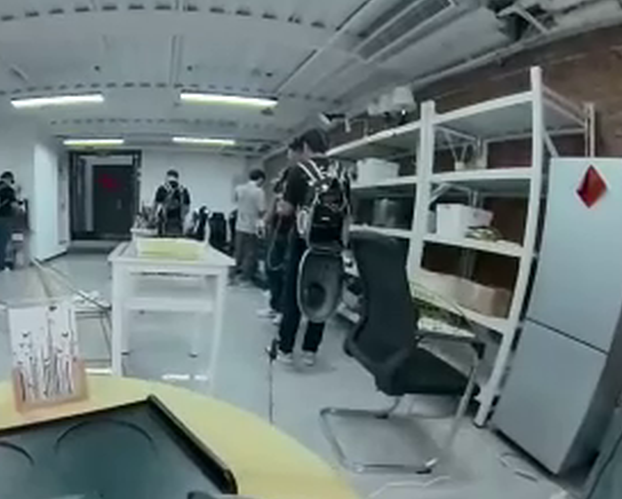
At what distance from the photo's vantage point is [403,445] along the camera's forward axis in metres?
1.68

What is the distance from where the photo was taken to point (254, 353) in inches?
100.32

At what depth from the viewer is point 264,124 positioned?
527.9cm

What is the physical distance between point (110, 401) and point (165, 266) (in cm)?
114.3

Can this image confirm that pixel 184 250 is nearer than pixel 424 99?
Yes

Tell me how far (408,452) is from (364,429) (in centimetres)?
24.7

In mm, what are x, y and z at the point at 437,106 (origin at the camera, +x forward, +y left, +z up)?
(3608, -1281, 1372)

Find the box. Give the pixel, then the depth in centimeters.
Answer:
[197, 442], 23.5 centimeters

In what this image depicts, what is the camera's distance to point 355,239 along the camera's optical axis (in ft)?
5.40

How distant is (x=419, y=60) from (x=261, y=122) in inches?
99.16

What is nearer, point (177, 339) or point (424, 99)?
point (177, 339)

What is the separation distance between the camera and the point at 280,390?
203.3cm

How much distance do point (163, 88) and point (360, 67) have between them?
2552 millimetres

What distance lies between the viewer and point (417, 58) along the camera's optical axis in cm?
338.5

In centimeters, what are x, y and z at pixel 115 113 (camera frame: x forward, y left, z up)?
(447.2, 262.0, 214.5)

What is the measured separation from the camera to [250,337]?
9.429 feet

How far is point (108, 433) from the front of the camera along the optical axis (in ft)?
0.73

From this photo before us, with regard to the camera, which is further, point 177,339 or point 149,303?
point 177,339
